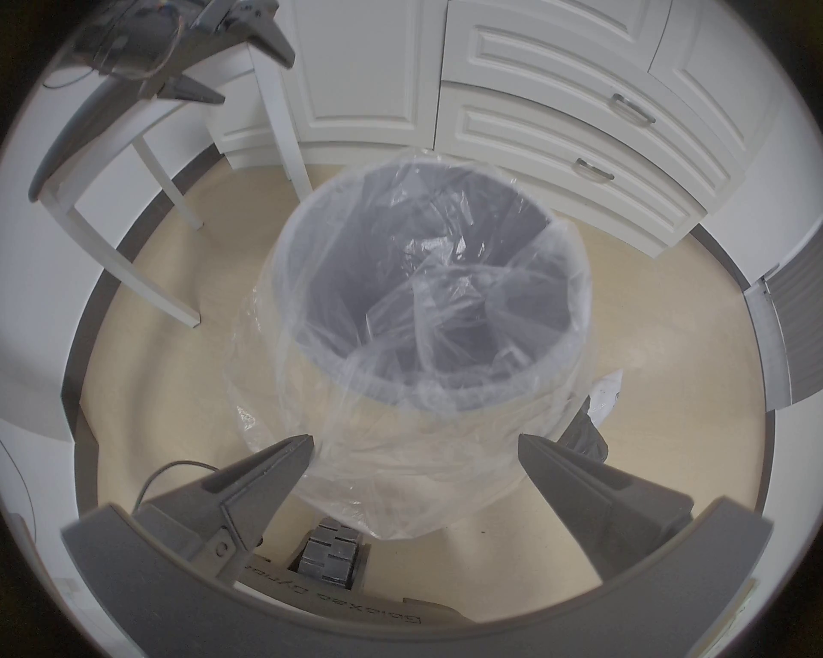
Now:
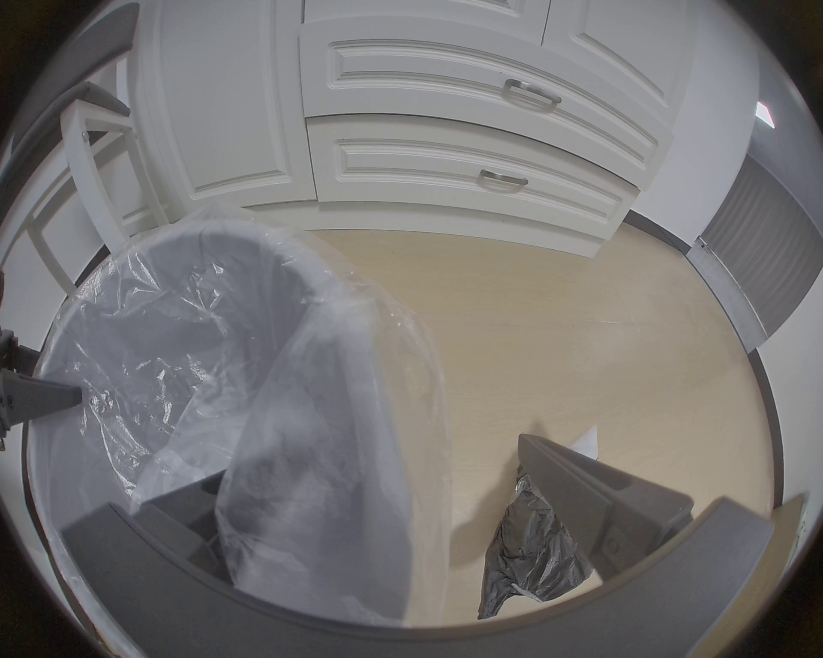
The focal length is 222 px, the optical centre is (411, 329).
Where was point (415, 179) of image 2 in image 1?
[522, 152]
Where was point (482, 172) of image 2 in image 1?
[578, 160]
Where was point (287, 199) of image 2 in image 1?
[406, 144]
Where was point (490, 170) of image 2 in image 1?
[585, 160]
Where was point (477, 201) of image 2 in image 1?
[569, 182]
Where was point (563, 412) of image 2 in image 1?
[599, 365]
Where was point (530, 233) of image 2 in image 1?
[605, 221]
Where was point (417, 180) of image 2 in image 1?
[523, 154]
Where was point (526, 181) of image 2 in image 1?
[612, 177]
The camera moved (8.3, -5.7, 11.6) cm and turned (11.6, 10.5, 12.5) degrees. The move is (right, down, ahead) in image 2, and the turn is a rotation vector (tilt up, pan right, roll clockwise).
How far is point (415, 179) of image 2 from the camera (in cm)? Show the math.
Same point in image 1: (522, 152)
Lens distortion: too large to triangulate
Estimated depth ≈ 40.9 cm
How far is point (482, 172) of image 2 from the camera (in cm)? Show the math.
Same point in image 1: (578, 160)
Lens distortion: too large to triangulate
Estimated depth ≈ 39.0 cm
